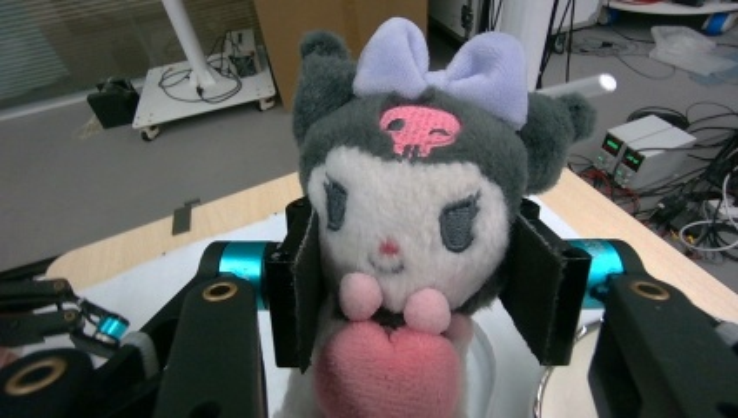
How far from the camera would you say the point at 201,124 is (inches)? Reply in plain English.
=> 71.8 inches, roughly.
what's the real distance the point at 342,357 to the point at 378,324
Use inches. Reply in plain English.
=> Approximately 0.4 inches.
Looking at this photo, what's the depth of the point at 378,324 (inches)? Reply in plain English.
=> I'd estimate 3.0 inches.
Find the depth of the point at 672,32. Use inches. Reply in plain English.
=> 78.2 inches, roughly.
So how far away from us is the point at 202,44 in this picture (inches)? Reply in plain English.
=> Its depth is about 81.0 inches.
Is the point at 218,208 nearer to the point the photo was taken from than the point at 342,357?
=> No.
